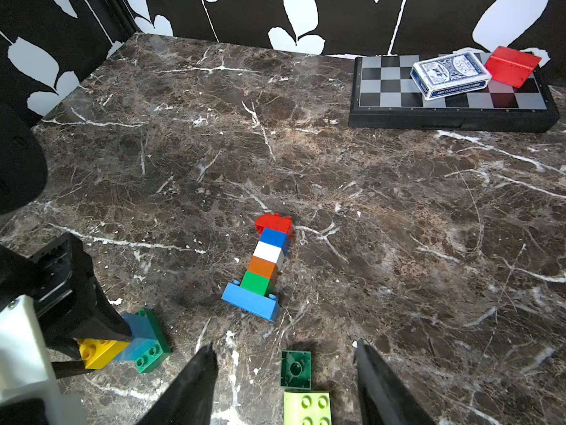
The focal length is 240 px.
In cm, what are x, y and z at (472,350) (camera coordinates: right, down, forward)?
(20.1, 13.5, 24.8)

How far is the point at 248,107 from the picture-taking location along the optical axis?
1.570 feet

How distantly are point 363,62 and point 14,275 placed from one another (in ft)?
1.74

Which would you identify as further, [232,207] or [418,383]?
[232,207]

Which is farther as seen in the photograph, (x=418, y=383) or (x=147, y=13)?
(x=147, y=13)

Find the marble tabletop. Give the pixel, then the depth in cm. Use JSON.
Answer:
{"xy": [423, 220], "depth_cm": 32.2}

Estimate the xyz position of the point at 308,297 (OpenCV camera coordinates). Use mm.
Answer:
(32, 99, 296)

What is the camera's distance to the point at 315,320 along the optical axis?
283 mm

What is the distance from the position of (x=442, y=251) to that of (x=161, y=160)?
471 millimetres

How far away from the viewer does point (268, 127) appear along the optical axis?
445 mm

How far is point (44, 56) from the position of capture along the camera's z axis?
1.894 ft

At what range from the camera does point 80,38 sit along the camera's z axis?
2.063 ft

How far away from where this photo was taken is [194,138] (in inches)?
18.07

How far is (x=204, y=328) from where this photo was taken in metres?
0.30

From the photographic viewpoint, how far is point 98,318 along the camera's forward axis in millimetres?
184

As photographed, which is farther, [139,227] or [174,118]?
[174,118]

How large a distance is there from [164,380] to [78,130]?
528 millimetres

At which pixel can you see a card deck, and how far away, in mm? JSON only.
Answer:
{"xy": [450, 73], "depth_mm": 374}

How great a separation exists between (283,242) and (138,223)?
0.818 feet
